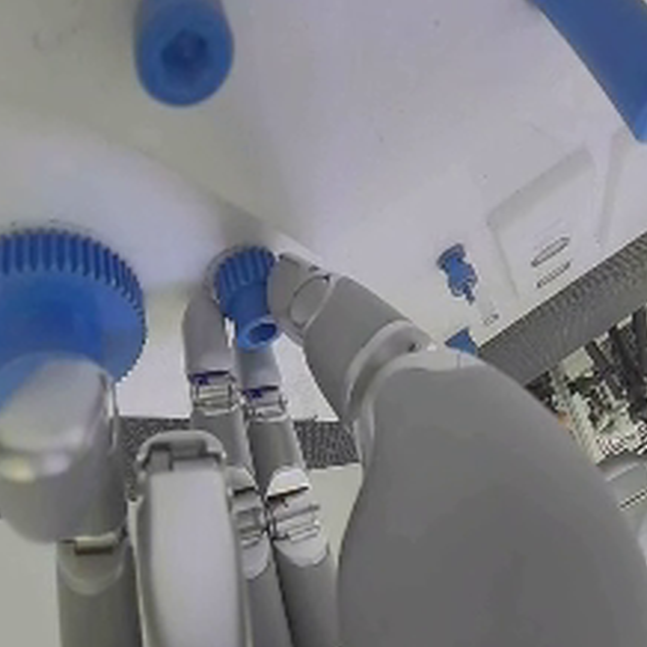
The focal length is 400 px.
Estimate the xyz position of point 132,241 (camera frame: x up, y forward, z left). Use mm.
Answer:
(20, 107, 53)

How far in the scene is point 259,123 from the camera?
3.74 inches

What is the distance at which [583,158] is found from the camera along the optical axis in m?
0.154

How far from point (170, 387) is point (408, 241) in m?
0.115

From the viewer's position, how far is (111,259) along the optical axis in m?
0.105

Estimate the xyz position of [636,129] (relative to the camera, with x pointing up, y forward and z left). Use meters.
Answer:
(0.032, 0.059, -0.056)

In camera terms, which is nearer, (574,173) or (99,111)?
(99,111)

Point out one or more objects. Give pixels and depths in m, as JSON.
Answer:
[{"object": "small blue peg", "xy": [247, 280], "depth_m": 0.126}, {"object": "blue toothed wheel", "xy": [40, 307], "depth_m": 0.091}]

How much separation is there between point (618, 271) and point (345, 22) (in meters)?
0.409

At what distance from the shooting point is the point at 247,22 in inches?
2.94

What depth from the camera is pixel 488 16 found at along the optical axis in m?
0.088

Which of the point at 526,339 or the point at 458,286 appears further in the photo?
the point at 526,339

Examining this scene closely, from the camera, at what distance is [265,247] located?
13.1 centimetres

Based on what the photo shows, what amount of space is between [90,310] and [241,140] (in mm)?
54

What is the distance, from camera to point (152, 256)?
0.376ft

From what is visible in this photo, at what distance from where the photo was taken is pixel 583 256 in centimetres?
24.2

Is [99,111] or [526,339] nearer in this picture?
[99,111]

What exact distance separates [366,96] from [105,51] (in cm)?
6.1
